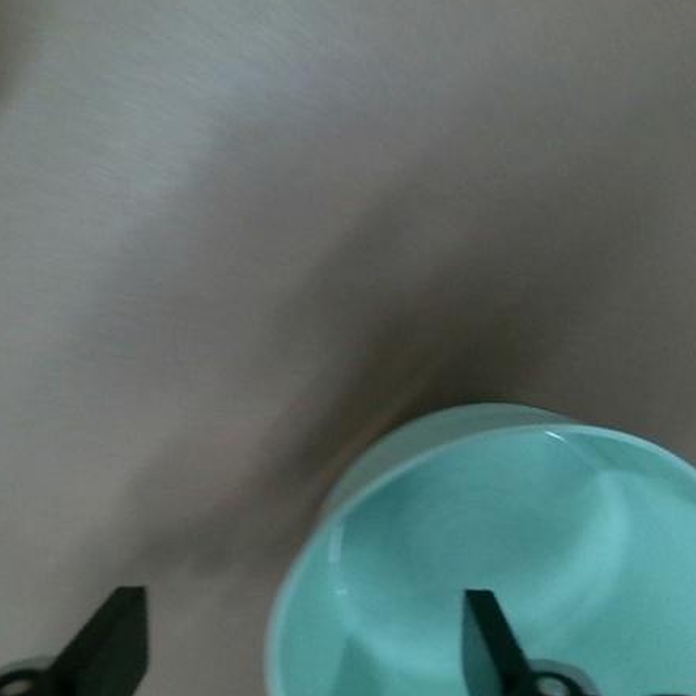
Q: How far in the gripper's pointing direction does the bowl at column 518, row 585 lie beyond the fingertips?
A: approx. 0.034 meters
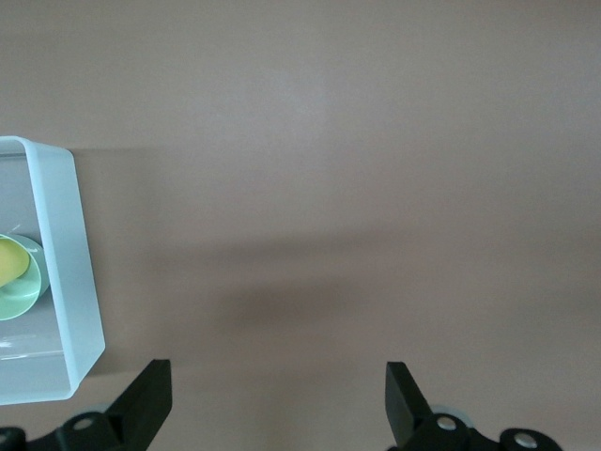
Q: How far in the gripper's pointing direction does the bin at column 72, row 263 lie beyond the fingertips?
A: approx. 0.320 meters
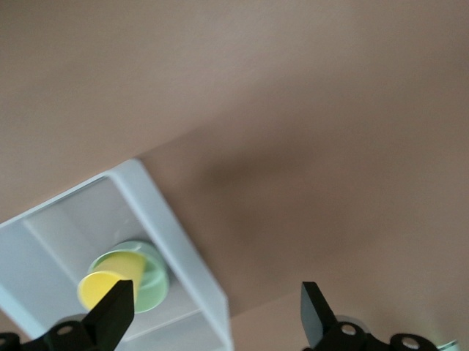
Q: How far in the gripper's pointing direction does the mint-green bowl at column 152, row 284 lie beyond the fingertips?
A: approx. 0.255 meters
